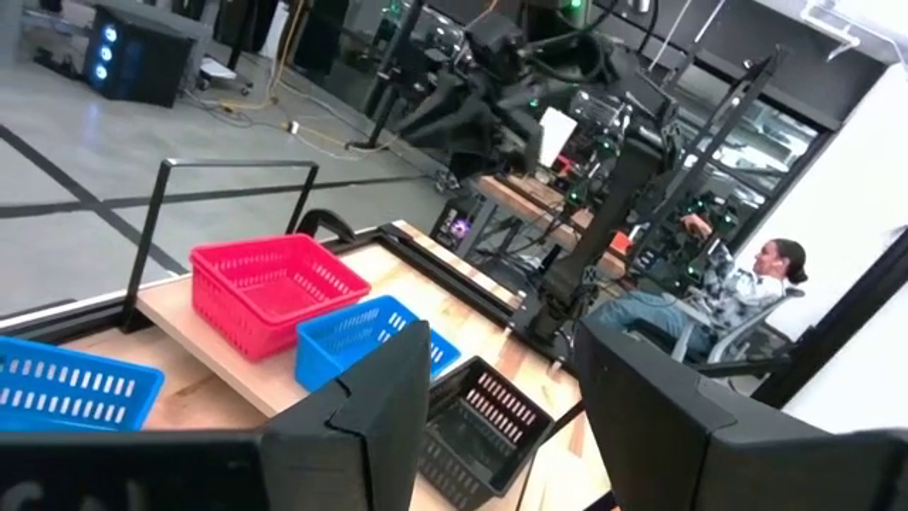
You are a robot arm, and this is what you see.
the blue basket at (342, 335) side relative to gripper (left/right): left
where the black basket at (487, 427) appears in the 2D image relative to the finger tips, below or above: below
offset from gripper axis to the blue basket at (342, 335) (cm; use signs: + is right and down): -13, 19
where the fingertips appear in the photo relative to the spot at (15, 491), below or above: above
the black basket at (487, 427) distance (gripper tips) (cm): 44
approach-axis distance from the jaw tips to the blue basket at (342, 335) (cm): 33
